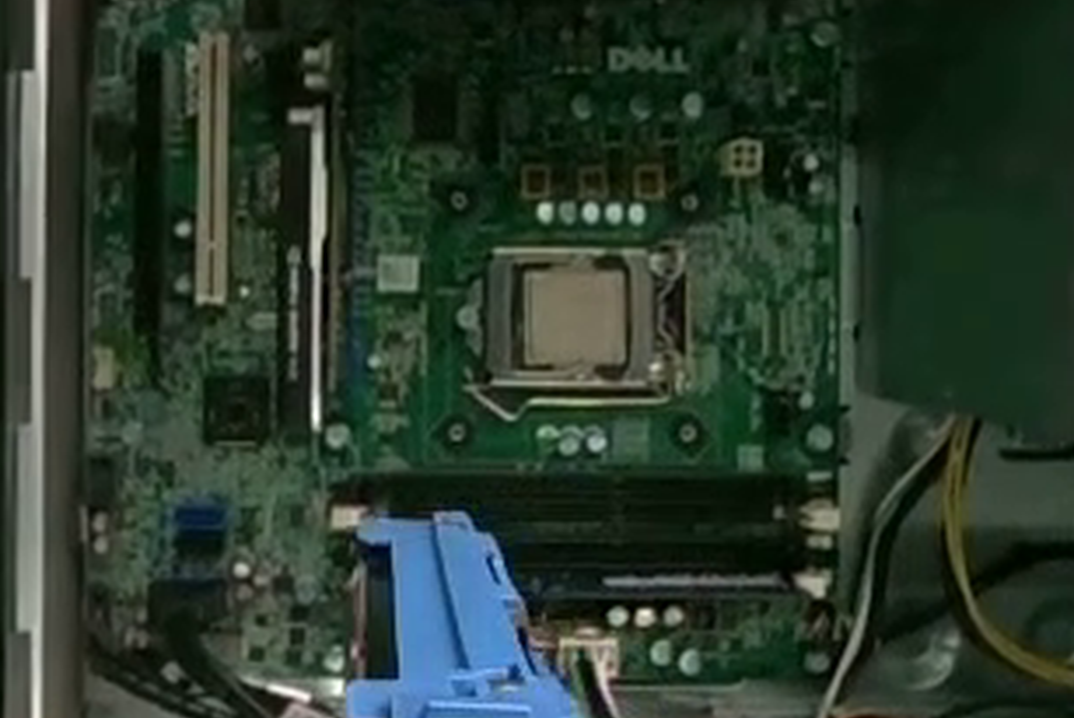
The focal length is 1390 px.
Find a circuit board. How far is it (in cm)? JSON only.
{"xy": [418, 236], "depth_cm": 44.9}
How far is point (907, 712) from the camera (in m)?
0.447
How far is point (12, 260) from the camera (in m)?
0.296
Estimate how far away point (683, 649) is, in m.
0.446
